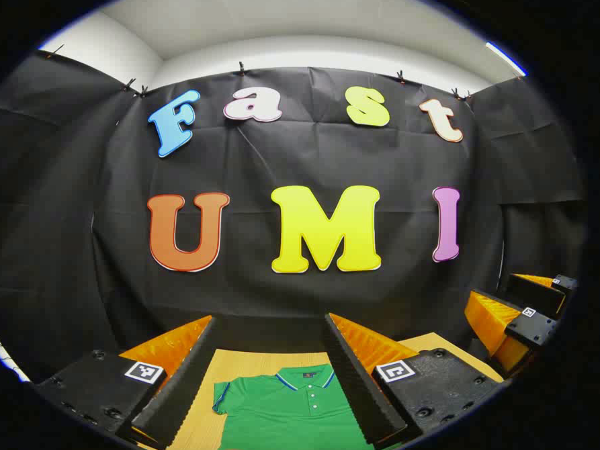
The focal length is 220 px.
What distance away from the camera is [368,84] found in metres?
0.706

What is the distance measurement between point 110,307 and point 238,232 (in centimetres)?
60.2

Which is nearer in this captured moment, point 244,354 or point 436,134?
point 244,354

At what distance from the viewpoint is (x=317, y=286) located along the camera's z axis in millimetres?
602

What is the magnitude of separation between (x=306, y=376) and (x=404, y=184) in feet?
2.390

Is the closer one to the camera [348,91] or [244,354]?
[244,354]

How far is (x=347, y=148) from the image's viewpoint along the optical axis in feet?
2.161

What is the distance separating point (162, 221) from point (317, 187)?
0.509 metres

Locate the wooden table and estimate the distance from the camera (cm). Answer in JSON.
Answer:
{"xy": [248, 362], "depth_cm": 50.9}

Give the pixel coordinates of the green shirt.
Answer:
(289,415)

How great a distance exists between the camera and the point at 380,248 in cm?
63.3

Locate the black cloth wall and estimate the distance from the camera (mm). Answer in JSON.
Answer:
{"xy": [277, 161], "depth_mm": 636}

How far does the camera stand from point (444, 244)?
2.023 ft

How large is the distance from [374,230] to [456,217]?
34.2 cm

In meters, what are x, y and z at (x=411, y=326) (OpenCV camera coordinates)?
(0.407, 0.395, 0.605)

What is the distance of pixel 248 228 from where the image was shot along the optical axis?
613mm

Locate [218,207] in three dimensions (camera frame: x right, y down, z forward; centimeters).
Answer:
(-24.5, -6.3, 61.2)

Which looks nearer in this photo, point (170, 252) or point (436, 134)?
point (170, 252)

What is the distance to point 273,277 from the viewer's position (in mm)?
596

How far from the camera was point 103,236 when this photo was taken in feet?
1.716
